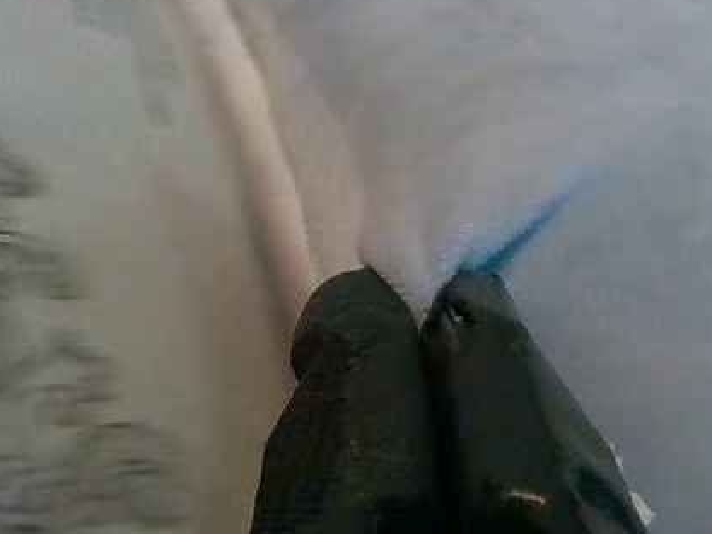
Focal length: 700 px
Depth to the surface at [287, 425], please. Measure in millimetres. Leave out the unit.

68

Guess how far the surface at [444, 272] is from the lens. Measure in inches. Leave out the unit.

3.9

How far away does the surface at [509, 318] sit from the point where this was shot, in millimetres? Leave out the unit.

80

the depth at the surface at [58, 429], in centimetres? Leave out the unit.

15.5

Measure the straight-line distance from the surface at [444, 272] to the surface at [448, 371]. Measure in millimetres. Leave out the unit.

29

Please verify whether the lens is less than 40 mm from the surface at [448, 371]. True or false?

False.

